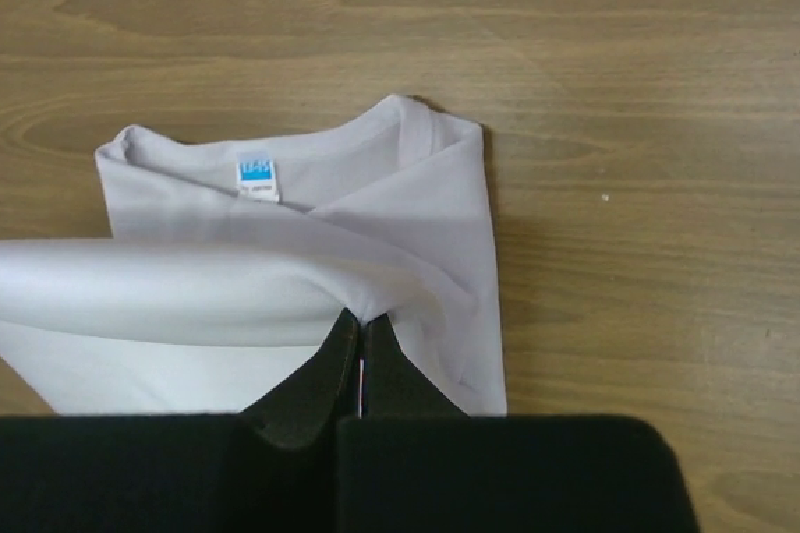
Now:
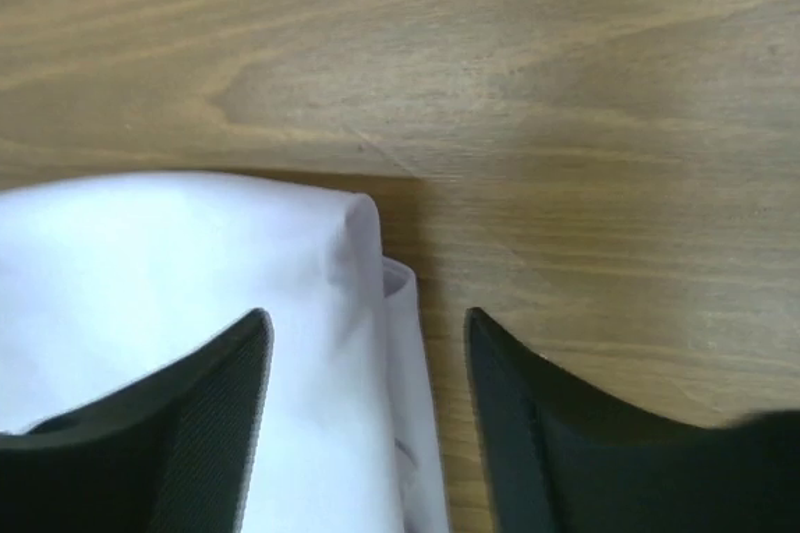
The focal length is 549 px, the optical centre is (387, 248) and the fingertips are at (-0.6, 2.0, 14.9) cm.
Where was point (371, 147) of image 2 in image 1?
[482, 23]
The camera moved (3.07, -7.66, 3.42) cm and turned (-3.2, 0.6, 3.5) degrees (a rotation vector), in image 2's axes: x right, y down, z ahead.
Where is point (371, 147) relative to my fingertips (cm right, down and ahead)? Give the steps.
Same point in image 1: (482, 23)
Lens distortion: small
Corrected for the turn = (482, 23) rotated by (3.2, -0.6, -3.5) degrees = (463, -19)
Parallax in y = -19 - 147 = -166 px
Pixels from centre = -19 - 248 = -267 px
Depth = (focal length * move down - pixels from centre * move ahead) / parallax = (549 * (-7.66) - (-267) * 3.42) / (-166) = (-4205.34 - (-913.14)) / (-166) = -3292.2 / (-166) = 19.8 cm
Right of the camera = (x - centre x) * depth / focal length = (371 - 387) * 19.8 / 549 = -0.6 cm
Down from the camera = (y - centre y) * depth / focal length = (147 - 248) * 19.8 / 549 = -3.6 cm
From the fingertips = (right, down, depth) - fingertips = (-0.6, -3.6, 19.8) - (-0.6, 2.0, 14.9) = (0.0, -5.6, 4.9) cm
If I closed now, would that point be between the fingertips? no
